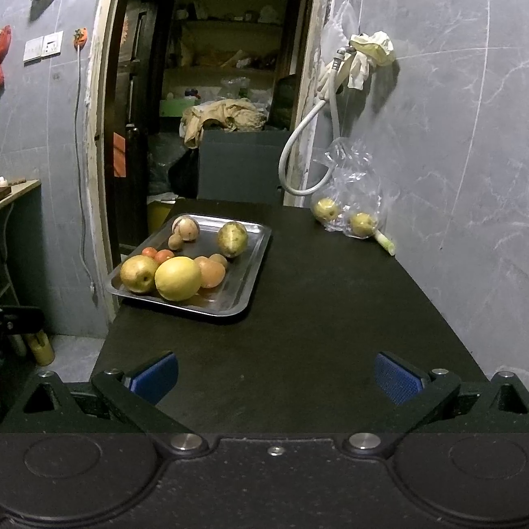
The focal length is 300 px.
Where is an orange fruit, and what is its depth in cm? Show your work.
Location: (212, 274)
Endpoints: (208, 258), (215, 286)
Apparent size = √((215 − 208)² + (286 − 258)²) = 29 px
Physical size ≈ 4.1 cm
Distance from the camera = focal length × physical size / apparent size = 300 × 4.1 / 29 = 42.4 cm
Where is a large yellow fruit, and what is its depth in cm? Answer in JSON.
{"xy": [178, 278], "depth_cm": 36.4}
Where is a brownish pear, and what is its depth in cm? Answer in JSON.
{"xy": [139, 274], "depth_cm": 35.8}
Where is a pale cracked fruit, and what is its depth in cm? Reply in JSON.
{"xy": [186, 228], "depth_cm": 51.2}
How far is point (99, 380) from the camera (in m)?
0.078
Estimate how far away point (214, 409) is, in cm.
25.2
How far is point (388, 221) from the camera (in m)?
0.591
